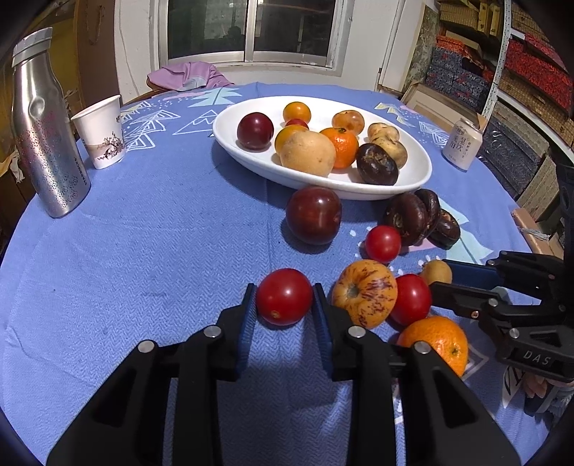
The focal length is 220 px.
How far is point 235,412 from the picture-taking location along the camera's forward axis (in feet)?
0.27

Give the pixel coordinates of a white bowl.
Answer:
[413, 179]

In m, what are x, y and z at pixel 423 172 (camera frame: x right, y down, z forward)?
(0.146, -0.067, 0.191)

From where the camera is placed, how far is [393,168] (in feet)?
0.59

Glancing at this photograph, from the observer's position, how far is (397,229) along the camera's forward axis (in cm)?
15.3

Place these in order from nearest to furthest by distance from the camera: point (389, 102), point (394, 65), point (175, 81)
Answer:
point (389, 102), point (175, 81), point (394, 65)

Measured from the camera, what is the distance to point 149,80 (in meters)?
0.69

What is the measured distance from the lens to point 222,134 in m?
0.20

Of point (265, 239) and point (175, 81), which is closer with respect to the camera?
point (265, 239)

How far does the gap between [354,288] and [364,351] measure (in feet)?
0.15

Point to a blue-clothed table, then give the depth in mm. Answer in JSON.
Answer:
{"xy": [144, 251], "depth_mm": 139}

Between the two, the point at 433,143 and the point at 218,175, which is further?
the point at 433,143

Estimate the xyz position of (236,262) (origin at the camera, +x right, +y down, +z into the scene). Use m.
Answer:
(-0.031, 0.017, 0.143)

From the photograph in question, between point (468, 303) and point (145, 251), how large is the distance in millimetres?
219

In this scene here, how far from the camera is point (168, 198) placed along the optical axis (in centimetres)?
17.7

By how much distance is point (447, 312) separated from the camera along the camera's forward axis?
0.13 metres

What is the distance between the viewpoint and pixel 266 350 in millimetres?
108

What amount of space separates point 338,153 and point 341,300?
136 millimetres

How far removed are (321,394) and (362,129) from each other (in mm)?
289
